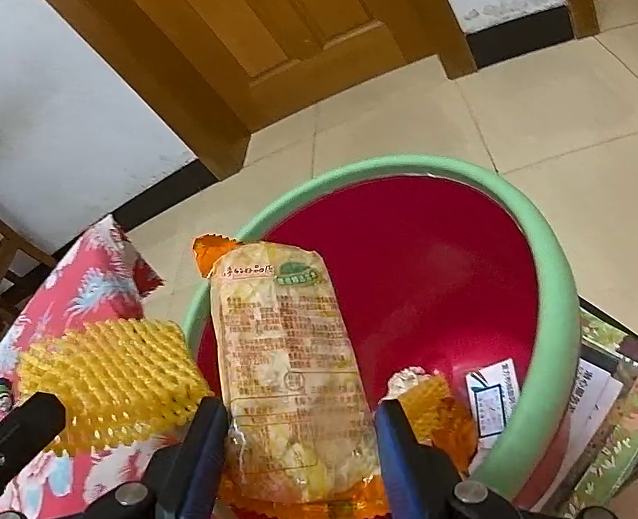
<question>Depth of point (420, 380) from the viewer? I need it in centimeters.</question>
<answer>40.4</answer>
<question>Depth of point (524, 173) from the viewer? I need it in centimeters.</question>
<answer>88.8</answer>
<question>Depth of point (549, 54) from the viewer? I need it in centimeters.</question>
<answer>108.2</answer>
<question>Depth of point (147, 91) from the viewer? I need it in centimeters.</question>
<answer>129.5</answer>
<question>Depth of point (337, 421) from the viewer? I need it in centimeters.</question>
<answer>11.1</answer>
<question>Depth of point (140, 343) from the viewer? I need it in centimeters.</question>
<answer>20.3</answer>
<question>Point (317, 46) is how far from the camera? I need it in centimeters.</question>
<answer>139.2</answer>
